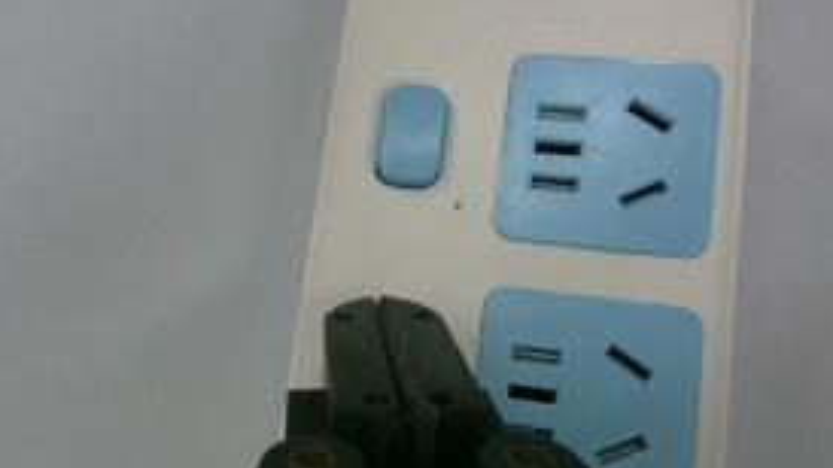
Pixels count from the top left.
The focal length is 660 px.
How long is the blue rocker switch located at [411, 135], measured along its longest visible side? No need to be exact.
around 2 cm

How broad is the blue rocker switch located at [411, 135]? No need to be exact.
Probably around 1 cm.

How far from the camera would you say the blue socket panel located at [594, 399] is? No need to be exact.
Looks like 11 cm.

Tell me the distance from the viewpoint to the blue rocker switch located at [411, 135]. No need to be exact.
Somewhere near 12 cm.

